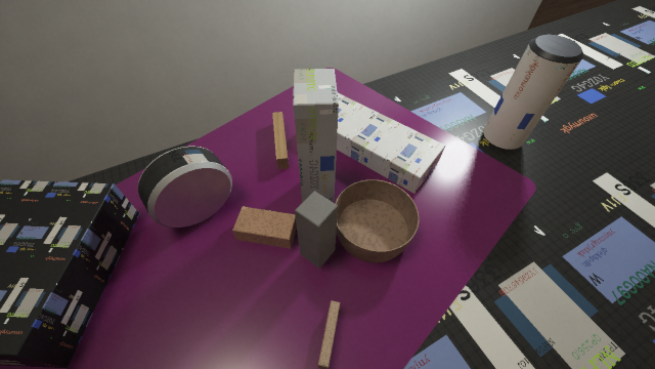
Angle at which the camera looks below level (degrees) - 52°
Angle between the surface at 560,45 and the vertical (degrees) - 90°
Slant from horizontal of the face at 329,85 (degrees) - 0°
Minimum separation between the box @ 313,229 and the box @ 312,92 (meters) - 0.032 meters
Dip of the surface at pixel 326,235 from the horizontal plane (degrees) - 90°
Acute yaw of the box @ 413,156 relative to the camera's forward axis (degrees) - 53°
